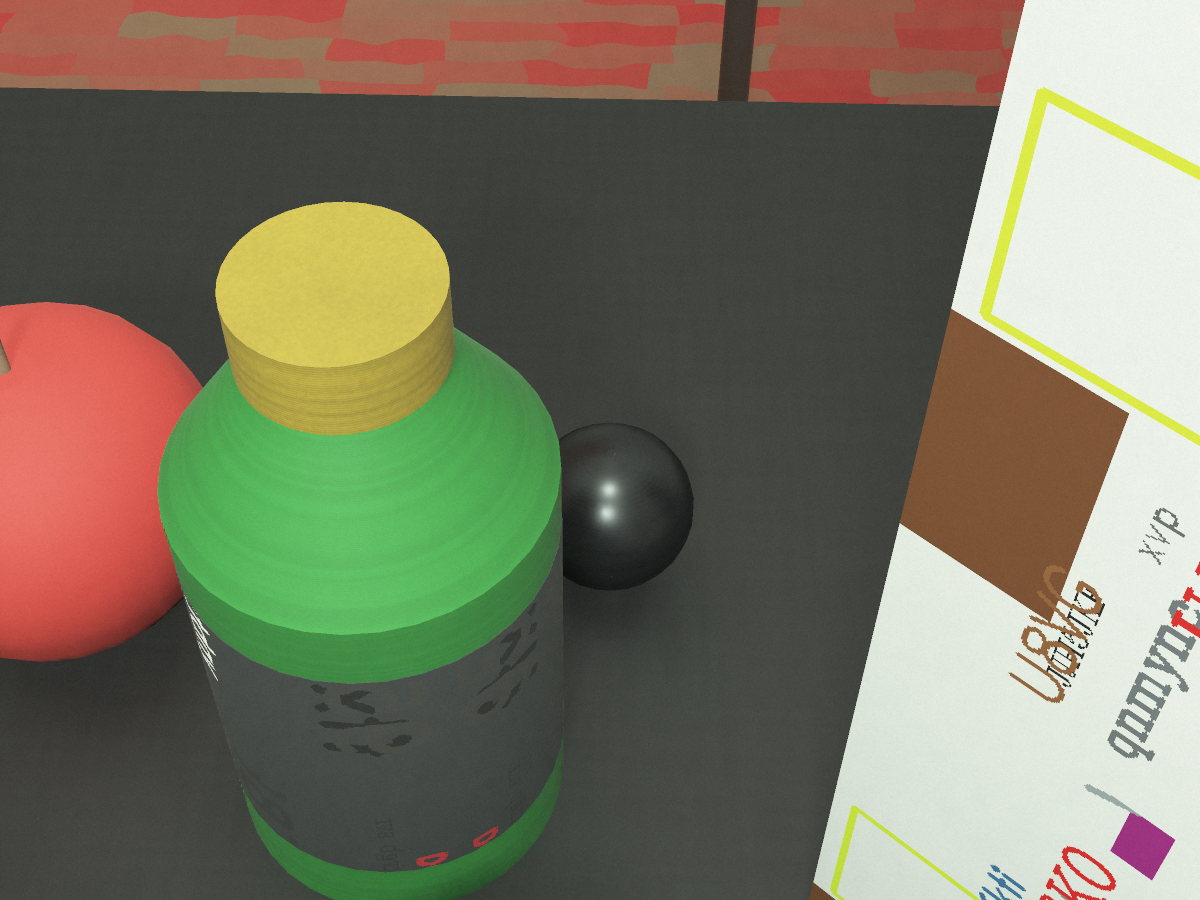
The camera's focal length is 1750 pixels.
Q: Estimate the camera's range to the bottle at column 372, row 562. Answer in metres. Digits only.
A: 0.23
Q: Check: the point at column 141, row 434 nearer than 0.2 m to camera?
A: no
Q: Tell me the distance from the camera to the ball at column 621, row 506. Answer in metres. Digits only.
A: 0.32
